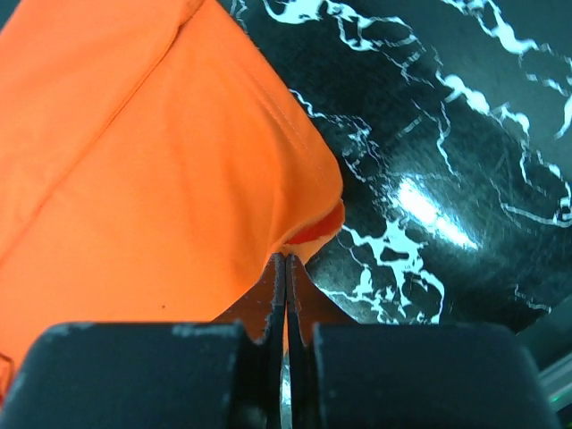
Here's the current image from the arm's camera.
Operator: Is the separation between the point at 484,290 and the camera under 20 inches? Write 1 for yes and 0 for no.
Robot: 1
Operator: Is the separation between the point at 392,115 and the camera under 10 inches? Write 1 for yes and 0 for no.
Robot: 1
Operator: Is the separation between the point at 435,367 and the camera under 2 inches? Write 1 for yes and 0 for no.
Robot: 1
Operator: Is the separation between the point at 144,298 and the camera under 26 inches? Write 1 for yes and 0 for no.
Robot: 1
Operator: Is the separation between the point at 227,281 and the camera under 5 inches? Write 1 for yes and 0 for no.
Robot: 0
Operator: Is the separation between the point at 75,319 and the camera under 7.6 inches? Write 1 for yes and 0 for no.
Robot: 0
